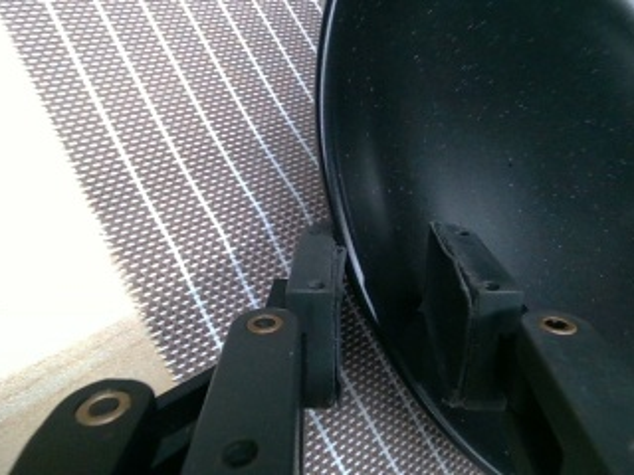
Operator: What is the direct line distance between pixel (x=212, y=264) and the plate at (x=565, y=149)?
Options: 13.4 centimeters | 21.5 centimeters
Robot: 13.4 centimeters
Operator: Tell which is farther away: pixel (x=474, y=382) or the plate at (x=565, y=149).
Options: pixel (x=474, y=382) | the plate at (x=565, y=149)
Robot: the plate at (x=565, y=149)
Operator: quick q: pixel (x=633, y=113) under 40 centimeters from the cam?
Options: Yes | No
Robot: Yes
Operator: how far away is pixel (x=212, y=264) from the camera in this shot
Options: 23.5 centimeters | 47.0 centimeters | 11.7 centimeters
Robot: 11.7 centimeters
